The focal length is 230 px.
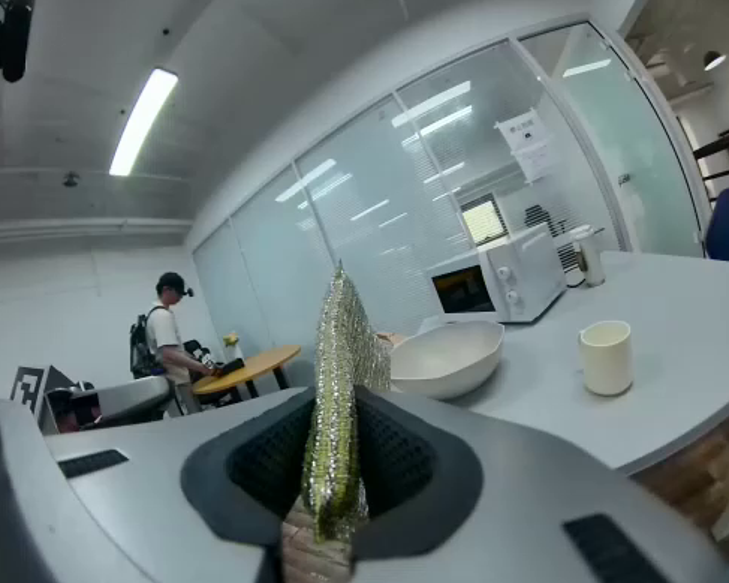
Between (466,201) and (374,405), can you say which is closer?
(374,405)

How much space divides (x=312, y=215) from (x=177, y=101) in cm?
204.5

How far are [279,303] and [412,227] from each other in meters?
1.526

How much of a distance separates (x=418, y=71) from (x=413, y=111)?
0.406 meters

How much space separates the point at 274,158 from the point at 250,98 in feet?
3.171

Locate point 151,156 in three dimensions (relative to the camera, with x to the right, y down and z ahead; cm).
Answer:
(-262.7, -166.4, 181.0)

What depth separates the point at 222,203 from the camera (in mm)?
2399

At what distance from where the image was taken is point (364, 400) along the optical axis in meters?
0.092

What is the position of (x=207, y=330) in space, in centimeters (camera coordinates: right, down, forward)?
(-220.1, 59.2, 274.6)

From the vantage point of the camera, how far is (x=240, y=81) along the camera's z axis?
169.0 cm

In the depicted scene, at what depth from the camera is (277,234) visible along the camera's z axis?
7.060 ft

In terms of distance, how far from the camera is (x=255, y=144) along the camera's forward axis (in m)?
2.084

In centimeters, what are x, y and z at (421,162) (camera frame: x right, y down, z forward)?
(46.1, -98.5, 158.7)

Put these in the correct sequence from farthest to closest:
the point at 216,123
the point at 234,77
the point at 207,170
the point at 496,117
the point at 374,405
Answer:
the point at 207,170, the point at 216,123, the point at 234,77, the point at 496,117, the point at 374,405

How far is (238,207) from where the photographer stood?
228.4cm

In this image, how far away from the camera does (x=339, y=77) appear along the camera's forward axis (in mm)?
1646

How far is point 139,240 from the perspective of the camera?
86.47 inches

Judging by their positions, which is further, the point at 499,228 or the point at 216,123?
the point at 216,123

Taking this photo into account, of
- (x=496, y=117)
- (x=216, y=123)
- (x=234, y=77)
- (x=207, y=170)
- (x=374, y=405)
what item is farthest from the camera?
(x=207, y=170)

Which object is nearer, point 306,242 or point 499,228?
point 499,228

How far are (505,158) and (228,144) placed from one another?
302.0 cm

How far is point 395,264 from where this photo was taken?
178.7cm

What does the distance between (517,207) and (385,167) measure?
105.0 centimetres
